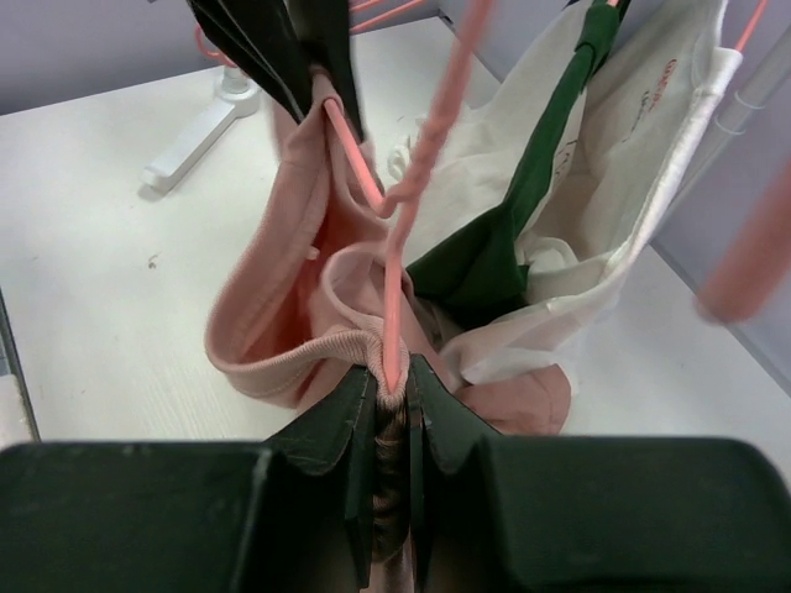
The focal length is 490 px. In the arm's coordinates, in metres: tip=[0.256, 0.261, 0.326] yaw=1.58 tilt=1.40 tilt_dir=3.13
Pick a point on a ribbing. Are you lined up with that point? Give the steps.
Ribbing: pixel (310, 352)
Spot straight below the gripper: (391, 362)
Gap right in the picture ≈ -0.025 m
Gap up in the picture ≈ 0.004 m
Picture right, in the arm's axes = (cos(yaw), sin(yaw)) = (cos(1.58), sin(1.58)) = (-0.009, 1.000)
Picture up, in the arm's axes = (-sin(yaw), cos(yaw)) = (-1.000, -0.009)
Move = gap right × picture right + gap up × picture up = -0.025 × (-0.009, 1.000) + 0.004 × (-1.000, -0.009) = (-0.004, -0.025) m
Goal = tip + move = (0.256, 0.261) + (-0.004, -0.025) = (0.252, 0.236) m
Distance to move = √((-0.004)² + (-0.025)²) = 0.025 m
Lined up (within 0.02 m)? 0.025 ≥ 0.02, so no
